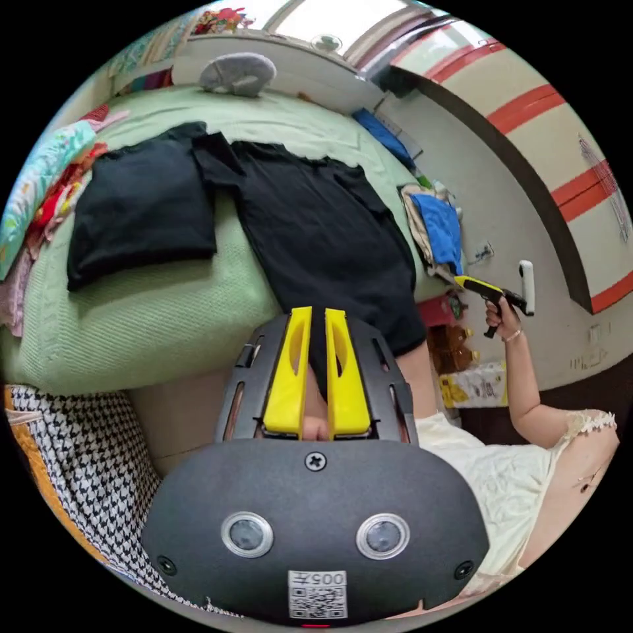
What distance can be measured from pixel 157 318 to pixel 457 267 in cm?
80.1

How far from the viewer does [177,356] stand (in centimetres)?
22.3

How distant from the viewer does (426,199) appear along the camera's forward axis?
0.524 meters

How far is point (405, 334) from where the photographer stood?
34.7 centimetres

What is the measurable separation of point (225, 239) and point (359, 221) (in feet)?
1.083

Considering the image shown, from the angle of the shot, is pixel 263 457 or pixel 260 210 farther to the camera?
pixel 260 210

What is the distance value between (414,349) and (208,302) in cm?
38.6

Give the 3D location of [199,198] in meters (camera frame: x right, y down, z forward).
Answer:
(-0.198, -0.198, 0.224)

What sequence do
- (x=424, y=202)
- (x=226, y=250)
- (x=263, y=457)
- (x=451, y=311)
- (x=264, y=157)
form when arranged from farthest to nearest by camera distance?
(x=451, y=311) → (x=424, y=202) → (x=264, y=157) → (x=226, y=250) → (x=263, y=457)

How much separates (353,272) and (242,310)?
0.230 metres

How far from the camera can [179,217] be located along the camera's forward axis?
201 millimetres

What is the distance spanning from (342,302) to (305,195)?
0.896 feet

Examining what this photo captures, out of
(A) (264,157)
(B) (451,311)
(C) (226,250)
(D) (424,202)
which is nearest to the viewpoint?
(C) (226,250)

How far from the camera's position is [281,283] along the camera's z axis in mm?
293

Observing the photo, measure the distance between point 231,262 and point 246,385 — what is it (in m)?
0.262

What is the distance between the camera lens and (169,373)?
229 millimetres

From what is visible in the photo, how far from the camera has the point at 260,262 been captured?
292 mm

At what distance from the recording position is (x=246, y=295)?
0.279 metres

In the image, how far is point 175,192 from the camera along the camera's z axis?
19.3 centimetres

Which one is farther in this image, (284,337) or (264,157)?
(264,157)

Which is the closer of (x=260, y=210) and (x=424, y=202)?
(x=260, y=210)

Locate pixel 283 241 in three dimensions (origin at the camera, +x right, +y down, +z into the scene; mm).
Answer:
(-69, -143, 317)

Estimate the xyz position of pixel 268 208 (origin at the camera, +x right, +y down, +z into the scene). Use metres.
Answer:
(-0.103, -0.221, 0.319)
